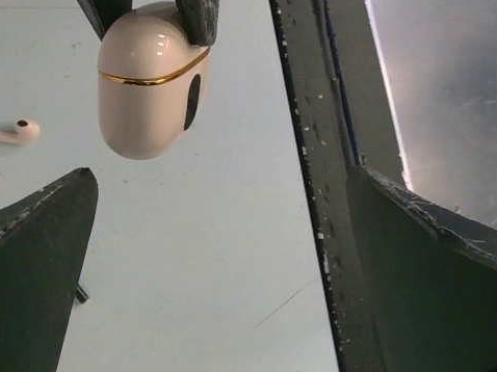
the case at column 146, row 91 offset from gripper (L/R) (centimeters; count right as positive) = -1.9
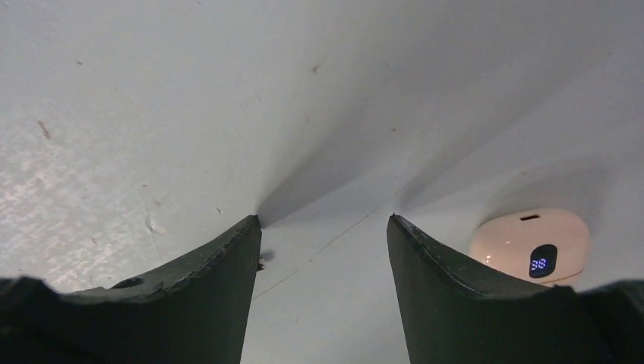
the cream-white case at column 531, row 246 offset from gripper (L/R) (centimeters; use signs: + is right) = 9.2
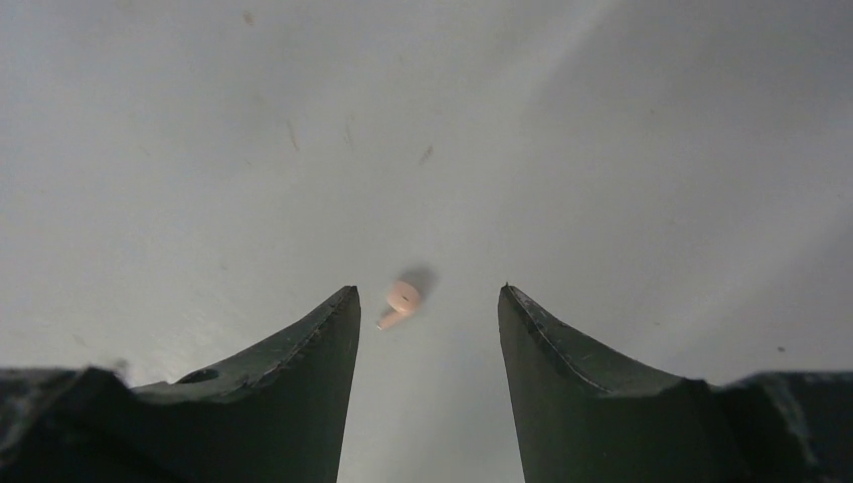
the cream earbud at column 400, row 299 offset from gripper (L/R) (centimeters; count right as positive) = -1.6
